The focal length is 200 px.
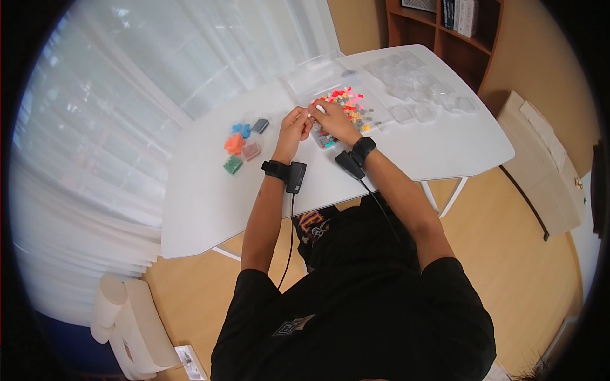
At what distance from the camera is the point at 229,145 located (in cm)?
53.7

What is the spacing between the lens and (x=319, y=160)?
0.47 m

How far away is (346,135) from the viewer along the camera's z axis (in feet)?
1.28

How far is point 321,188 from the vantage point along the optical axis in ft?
1.45

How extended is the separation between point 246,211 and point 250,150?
0.573ft

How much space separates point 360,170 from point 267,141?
0.938 feet

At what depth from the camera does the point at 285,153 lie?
1.400 feet

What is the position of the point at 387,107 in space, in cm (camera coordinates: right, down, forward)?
(21.5, -22.1, 46.4)

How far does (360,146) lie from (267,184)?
212 millimetres

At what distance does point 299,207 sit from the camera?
0.44 metres

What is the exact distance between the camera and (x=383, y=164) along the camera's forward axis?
1.179ft

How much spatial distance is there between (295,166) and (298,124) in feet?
0.32

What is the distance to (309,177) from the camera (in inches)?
18.25

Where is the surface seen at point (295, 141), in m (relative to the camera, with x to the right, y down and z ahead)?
(-0.029, -0.107, 0.427)

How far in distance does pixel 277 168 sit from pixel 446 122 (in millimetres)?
461

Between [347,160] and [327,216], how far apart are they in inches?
9.84

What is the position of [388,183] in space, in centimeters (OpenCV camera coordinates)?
(15.5, -1.1, 35.3)

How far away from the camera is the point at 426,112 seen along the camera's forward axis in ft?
1.41
